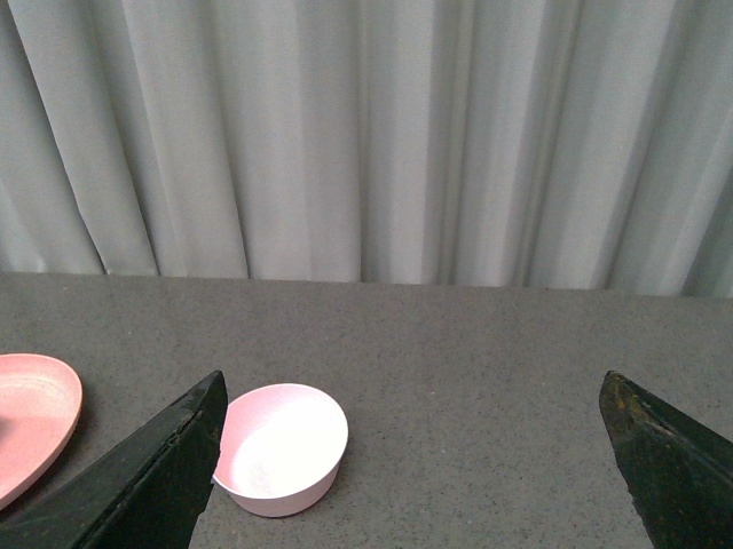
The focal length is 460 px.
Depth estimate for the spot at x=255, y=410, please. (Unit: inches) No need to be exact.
18 inches.
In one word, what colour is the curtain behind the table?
Grey
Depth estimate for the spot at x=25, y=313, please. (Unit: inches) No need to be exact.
25 inches.
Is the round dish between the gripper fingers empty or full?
It is empty
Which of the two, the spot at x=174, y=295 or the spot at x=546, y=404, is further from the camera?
The spot at x=174, y=295.
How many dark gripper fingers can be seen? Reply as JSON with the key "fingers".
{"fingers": 2}
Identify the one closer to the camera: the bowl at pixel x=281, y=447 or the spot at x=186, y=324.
The bowl at pixel x=281, y=447.
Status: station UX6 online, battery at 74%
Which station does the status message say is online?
Station UX6
